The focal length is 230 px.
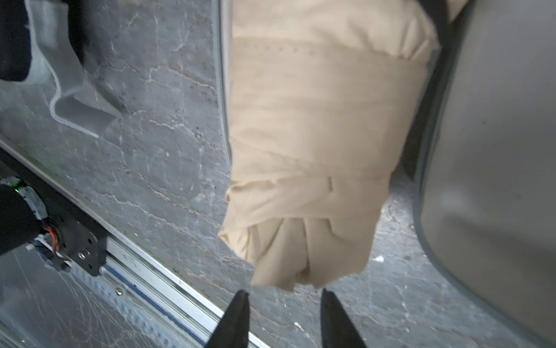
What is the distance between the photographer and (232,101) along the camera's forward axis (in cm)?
8.6

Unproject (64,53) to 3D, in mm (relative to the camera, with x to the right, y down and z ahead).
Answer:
(-131, -69, 147)

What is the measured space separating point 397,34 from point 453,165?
7.0 cm

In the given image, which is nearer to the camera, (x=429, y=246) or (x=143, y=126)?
(x=429, y=246)

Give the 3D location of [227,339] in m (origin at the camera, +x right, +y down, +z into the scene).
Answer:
(-0.015, 0.044, 0.069)

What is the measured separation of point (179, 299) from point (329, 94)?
0.807 ft

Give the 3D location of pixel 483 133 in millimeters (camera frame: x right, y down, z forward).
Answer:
(88, -16, 96)

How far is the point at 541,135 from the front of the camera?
88mm

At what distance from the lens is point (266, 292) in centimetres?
18.7

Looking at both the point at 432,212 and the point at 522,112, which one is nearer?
the point at 522,112

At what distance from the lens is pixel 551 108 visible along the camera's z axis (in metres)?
0.08

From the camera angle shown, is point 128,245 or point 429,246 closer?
point 429,246

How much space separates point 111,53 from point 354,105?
17.1 cm

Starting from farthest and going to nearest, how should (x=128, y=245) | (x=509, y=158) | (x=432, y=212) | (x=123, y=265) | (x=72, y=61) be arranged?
(x=123, y=265) > (x=128, y=245) > (x=72, y=61) > (x=432, y=212) > (x=509, y=158)

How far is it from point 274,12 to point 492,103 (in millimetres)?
93

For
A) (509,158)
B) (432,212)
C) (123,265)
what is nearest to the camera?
(509,158)

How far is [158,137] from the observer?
6.74 inches

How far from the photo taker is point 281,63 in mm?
73

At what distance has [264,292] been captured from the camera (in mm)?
188

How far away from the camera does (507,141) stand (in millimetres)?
93

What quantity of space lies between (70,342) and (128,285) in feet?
0.95

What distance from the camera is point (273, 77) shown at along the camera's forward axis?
0.07 metres

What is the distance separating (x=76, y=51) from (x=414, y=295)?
27.3 cm
